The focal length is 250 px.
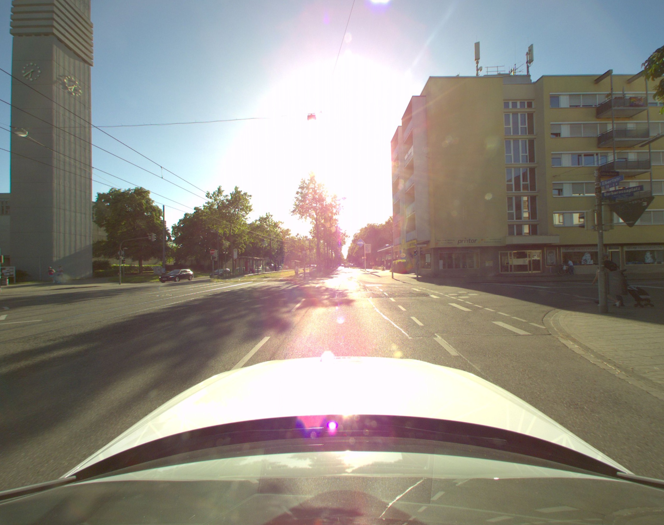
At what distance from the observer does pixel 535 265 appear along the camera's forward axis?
89.8 ft

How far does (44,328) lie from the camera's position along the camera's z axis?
6.44 meters

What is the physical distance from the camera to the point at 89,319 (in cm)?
752

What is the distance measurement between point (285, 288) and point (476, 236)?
66.2 feet

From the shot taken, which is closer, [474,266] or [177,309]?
[177,309]

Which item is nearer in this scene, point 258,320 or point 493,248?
point 258,320

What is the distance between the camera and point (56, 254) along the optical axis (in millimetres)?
32471

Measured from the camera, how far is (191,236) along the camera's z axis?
5359 centimetres

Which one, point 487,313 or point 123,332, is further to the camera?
point 487,313

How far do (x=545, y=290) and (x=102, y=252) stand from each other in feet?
205

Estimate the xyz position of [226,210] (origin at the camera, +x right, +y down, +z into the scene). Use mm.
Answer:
(-13073, -6342, 31956)

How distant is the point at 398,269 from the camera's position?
119 feet

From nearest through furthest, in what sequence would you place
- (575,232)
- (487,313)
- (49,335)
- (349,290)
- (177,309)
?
1. (49,335)
2. (487,313)
3. (177,309)
4. (349,290)
5. (575,232)

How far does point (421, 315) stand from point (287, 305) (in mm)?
4623

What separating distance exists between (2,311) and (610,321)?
60.2ft

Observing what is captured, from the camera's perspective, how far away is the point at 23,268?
31.9 m

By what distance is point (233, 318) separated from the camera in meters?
7.15

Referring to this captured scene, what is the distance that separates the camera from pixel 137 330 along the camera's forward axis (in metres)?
5.92

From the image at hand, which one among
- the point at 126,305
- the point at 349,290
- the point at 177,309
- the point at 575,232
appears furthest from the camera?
the point at 575,232

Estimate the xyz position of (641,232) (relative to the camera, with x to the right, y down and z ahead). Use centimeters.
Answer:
(3150, -303, 2513)

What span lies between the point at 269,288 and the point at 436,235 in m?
17.1

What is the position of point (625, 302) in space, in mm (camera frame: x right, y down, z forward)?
(10116, 1369, 8545)

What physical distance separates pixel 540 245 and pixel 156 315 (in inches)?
1294
